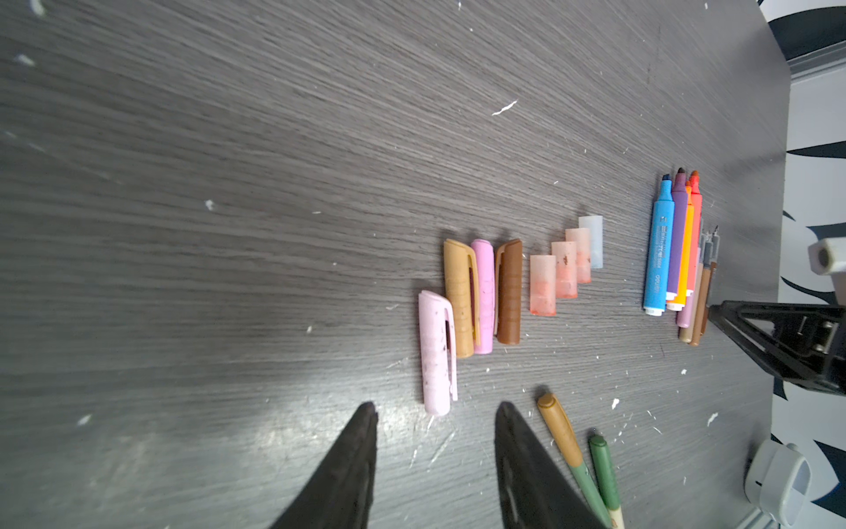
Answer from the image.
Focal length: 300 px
### Need the vertical delta between the gripper's pointing axis and the green cap seen at [603, 467] in end-effector coordinates. Give it in centimeters. Use signs: + is down.
15.3

### Which direction and how far sideways to align the fingertips with the green cap seen at [603, 467] (centimeters)? Positive means right.
13.2

### how far left right up down to get on the pale pink clip cap seen at [436, 307]
Give it in centimeters. Use signs: + is right and down.
[0.3, -0.1]

